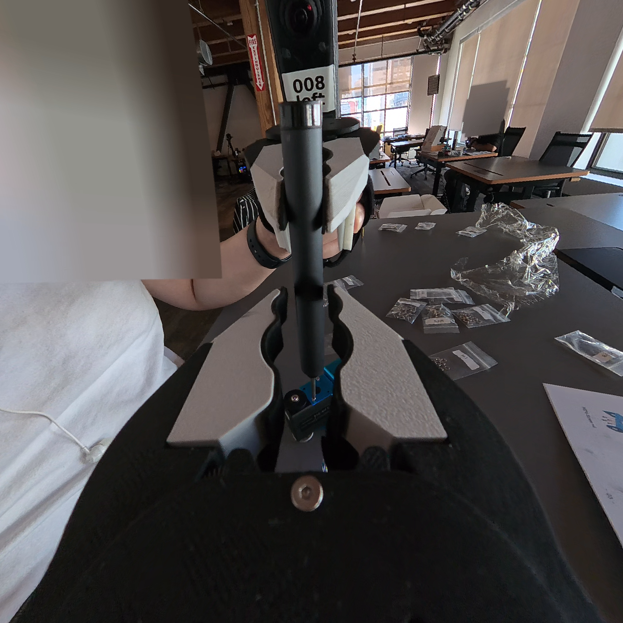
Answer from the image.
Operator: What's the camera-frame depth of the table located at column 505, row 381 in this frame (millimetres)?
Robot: That's 271 millimetres.
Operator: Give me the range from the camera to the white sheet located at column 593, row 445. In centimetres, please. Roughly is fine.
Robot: It's 21 centimetres away.
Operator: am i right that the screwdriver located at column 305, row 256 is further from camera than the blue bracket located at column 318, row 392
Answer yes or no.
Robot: no
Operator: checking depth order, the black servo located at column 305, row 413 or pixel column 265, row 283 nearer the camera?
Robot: the black servo located at column 305, row 413
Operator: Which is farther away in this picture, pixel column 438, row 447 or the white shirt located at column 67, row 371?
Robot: Looks like the white shirt located at column 67, row 371.
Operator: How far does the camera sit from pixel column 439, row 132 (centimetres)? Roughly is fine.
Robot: Depth: 402 centimetres.
